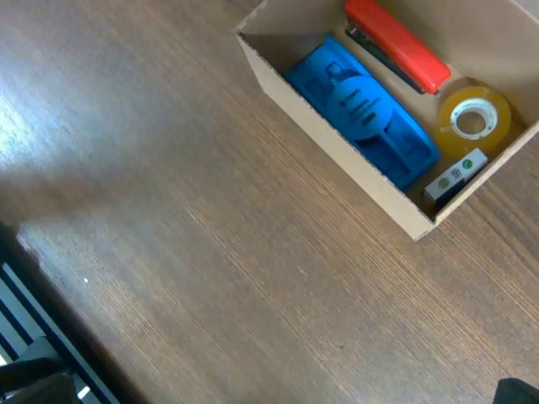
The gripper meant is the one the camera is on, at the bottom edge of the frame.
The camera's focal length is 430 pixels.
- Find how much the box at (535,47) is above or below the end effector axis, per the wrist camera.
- You need 0.068 m up.
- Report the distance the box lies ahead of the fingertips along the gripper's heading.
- 0.238 m or so.
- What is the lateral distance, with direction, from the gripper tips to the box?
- Best guess: 0.162 m right.
